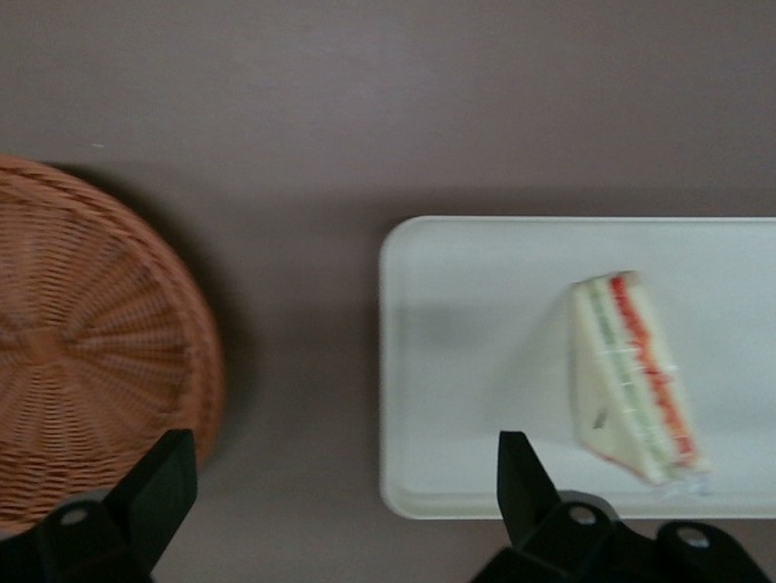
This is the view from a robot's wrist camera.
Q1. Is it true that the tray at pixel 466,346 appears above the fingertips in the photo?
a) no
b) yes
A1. b)

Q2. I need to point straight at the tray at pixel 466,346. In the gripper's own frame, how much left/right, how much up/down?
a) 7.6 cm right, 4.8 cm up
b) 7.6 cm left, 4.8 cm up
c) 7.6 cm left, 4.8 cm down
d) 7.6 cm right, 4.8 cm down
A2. d)

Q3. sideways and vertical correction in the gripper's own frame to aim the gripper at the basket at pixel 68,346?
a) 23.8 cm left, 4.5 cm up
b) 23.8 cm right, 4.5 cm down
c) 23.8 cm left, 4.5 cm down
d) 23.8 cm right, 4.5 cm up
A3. c)

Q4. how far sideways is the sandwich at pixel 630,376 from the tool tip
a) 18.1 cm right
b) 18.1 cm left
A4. a)

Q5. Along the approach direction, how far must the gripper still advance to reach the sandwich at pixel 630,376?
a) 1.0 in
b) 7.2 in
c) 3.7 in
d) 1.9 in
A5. b)

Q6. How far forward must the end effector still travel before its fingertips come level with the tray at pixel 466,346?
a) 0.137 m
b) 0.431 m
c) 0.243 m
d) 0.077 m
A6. c)

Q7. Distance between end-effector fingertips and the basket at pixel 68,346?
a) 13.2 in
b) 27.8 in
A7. a)

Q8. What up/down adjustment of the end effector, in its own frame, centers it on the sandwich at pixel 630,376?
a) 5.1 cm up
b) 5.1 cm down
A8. b)

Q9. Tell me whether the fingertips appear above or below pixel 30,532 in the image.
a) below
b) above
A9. b)

